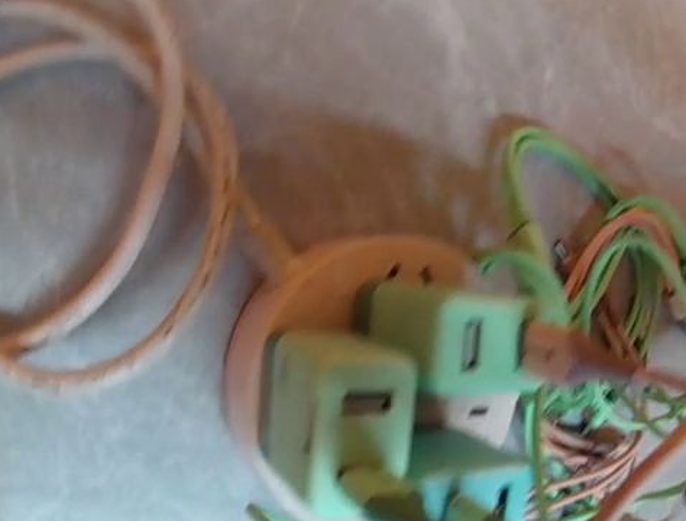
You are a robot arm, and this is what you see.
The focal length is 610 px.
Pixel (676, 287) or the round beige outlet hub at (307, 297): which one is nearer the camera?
Between pixel (676, 287) and the round beige outlet hub at (307, 297), the one more in the foreground is the round beige outlet hub at (307, 297).
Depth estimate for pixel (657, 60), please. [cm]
The estimated depth of pixel (657, 60) from the camera is 29.1 cm.
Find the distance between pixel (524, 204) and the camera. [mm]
In camera coordinates, pixel (524, 204) has a depth of 238 mm.
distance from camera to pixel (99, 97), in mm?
In camera coordinates, pixel (99, 97) has a depth of 178 mm.
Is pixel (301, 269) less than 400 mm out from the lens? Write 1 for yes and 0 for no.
1
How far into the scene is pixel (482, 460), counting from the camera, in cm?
The z-distance from the camera to pixel (482, 460) is 15.5 cm.
